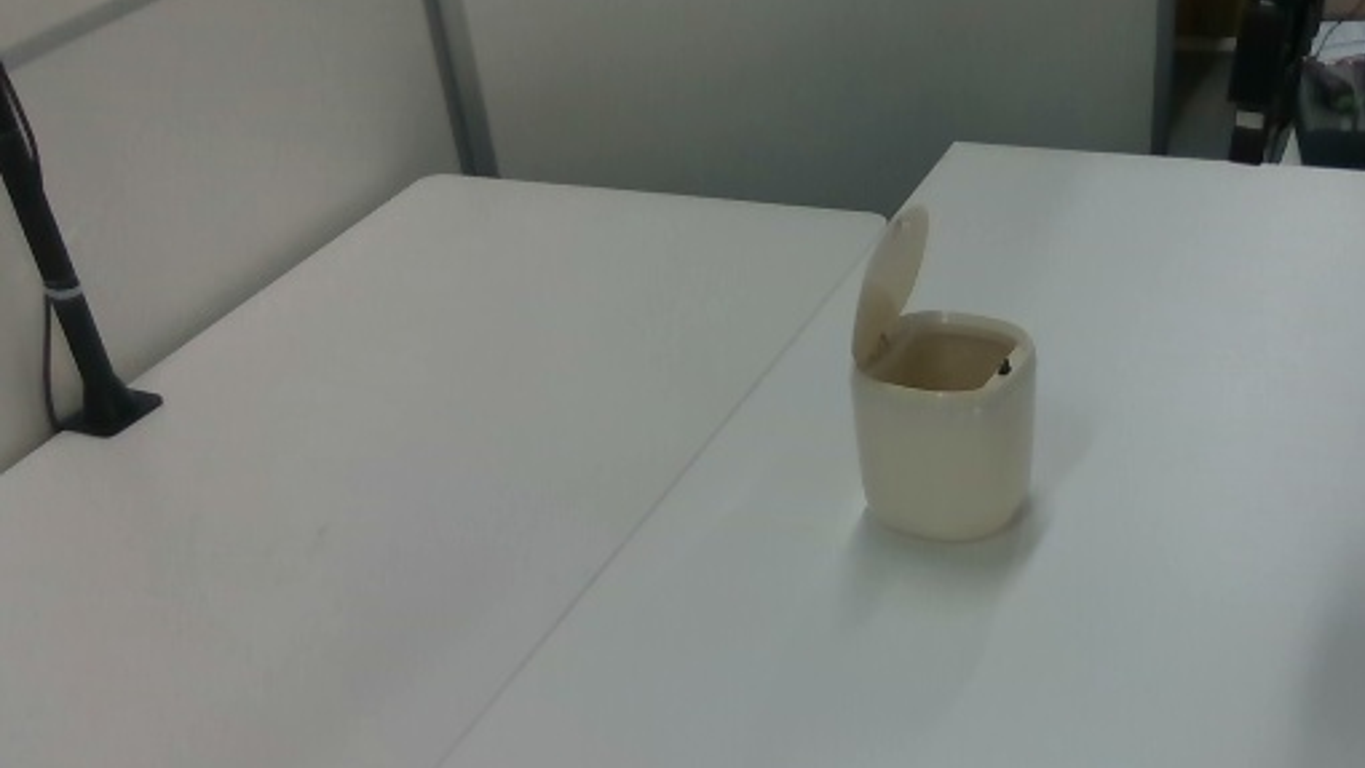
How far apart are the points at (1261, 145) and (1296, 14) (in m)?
0.08
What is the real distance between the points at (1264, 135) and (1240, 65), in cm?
5.6
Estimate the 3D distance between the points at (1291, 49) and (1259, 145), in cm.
5.9
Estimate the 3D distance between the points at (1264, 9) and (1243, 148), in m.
0.09
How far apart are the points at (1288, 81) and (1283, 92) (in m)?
0.008
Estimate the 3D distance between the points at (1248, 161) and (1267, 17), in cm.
9.7
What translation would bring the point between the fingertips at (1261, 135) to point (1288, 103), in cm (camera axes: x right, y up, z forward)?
2.4, 2.8, 2.5
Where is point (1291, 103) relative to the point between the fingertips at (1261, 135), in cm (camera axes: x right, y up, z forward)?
2.6, 2.8, 2.4
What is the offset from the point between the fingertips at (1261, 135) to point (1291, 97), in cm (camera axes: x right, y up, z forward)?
2.5, 3.1, 2.2
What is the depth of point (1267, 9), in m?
0.95
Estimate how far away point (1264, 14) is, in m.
0.95
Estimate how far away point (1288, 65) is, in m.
0.98
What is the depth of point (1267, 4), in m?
0.95
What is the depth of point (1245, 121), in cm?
100.1
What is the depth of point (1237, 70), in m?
0.97
